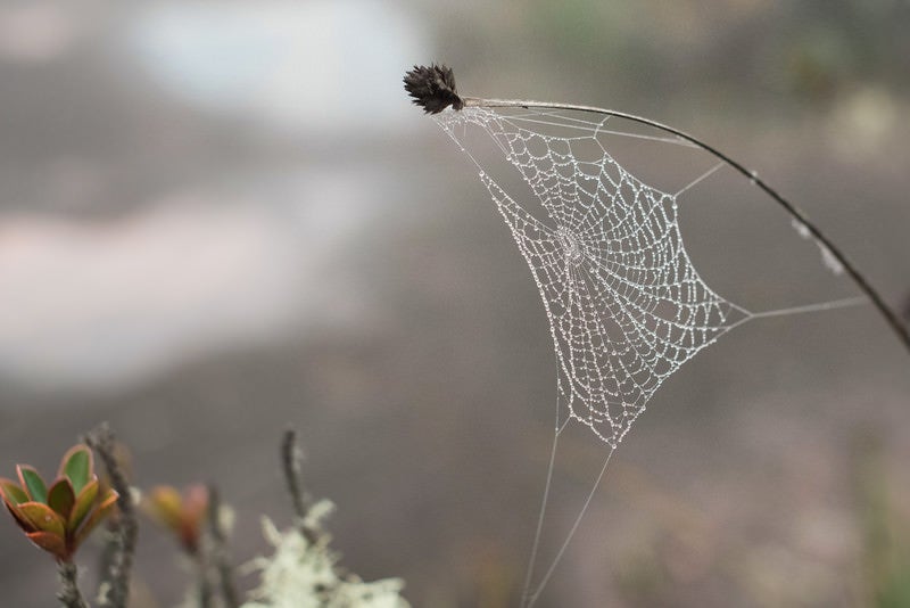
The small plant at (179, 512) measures 16 millimetres across.
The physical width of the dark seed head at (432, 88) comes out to 10 millimetres.
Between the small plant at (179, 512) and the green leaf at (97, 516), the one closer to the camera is the green leaf.
